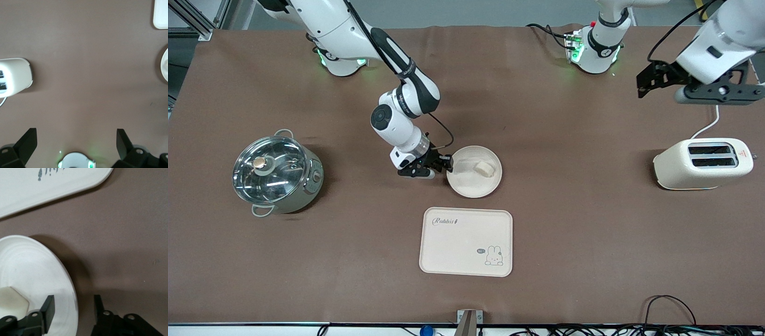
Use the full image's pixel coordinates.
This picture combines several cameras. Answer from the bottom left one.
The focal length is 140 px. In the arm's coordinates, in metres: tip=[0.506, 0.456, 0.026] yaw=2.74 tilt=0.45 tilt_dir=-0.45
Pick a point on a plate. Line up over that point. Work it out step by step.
Plate: pixel (22, 270)
Spot straight below the gripper: (78, 298)
Gap right in the image ≈ -0.111 m
Gap up in the image ≈ 0.026 m
Image right, in the arm's axes = (cos(yaw), sin(yaw)) = (cos(2.74), sin(2.74)) = (-0.920, 0.391)
Image up, in the arm's axes = (-sin(yaw), cos(yaw)) = (-0.391, -0.920)
Move = gap right × image right + gap up × image up = -0.111 × (-0.920, 0.391) + 0.026 × (-0.391, -0.920) = (0.092, -0.067) m
Goal = tip + move = (0.506, 0.456) + (0.092, -0.067) = (0.598, 0.389) m
Distance to move = √(0.092² + (-0.067)²) = 0.114 m
Lined up before the move (within 0.02 m)? 0.114 ≥ 0.02, so no
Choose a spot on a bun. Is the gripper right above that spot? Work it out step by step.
Bun: pixel (6, 303)
Spot straight below the gripper: (78, 298)
Gap right in the image ≈ -0.120 m
Gap up in the image ≈ -0.024 m
Image right, in the arm's axes = (cos(yaw), sin(yaw)) = (cos(2.74), sin(2.74)) = (-0.920, 0.391)
Image up, in the arm's axes = (-sin(yaw), cos(yaw)) = (-0.391, -0.920)
Move = gap right × image right + gap up × image up = -0.120 × (-0.920, 0.391) + (-0.024) × (-0.391, -0.920) = (0.120, -0.025) m
Goal = tip + move = (0.506, 0.456) + (0.120, -0.025) = (0.626, 0.431) m
Distance to move = √(0.120² + (-0.025)²) = 0.123 m
Lined up (within 0.02 m)? 0.123 ≥ 0.02, so no
